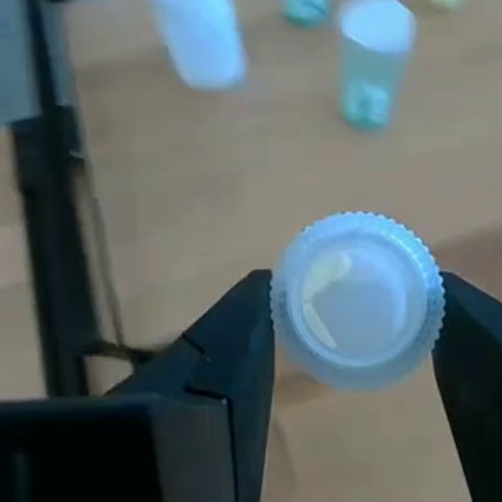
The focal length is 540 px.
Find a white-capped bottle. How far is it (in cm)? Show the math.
Location: (357, 301)
Opposite edges: (357, 212), (357, 388)
Apparent size = 388 - 212 = 176 px
Real size: about 3.1 cm
Distance = focal length * real size / apparent size = 540 * 3.1 / 176 = 9.5 cm
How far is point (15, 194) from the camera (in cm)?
40.8
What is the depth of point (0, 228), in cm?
39.7
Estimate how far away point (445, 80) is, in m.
0.263
